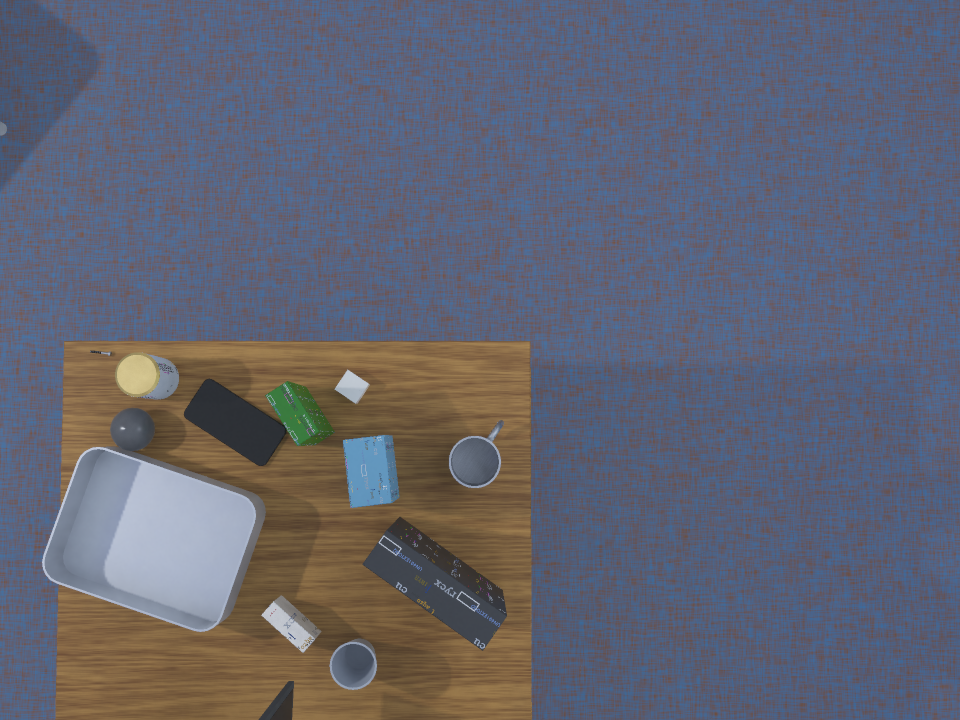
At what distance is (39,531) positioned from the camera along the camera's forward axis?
99.52 inches

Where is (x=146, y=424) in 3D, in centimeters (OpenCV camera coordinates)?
(-50.9, 9.8, 180.5)

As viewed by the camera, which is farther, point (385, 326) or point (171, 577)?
point (385, 326)

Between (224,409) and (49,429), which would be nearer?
(224,409)

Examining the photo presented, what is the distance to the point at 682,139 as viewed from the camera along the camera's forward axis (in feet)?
8.492

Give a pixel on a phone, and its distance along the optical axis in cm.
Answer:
[235, 422], 184.9 cm

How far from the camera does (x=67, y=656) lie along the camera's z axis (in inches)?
72.16

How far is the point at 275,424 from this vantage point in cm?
184.9

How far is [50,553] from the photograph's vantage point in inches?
70.10

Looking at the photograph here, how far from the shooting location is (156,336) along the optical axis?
8.387 feet

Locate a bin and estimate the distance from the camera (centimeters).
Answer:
(154, 537), 184.2 centimeters

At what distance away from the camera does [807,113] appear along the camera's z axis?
2593mm

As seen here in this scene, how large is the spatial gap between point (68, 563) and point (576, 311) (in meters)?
1.192

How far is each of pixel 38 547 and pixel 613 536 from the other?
1.228 m

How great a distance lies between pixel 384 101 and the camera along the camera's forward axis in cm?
259.2

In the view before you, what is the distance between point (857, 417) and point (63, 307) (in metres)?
1.730

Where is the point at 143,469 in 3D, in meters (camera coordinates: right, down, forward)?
(-0.526, 0.171, 1.849)

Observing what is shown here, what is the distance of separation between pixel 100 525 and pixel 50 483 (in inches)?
30.14
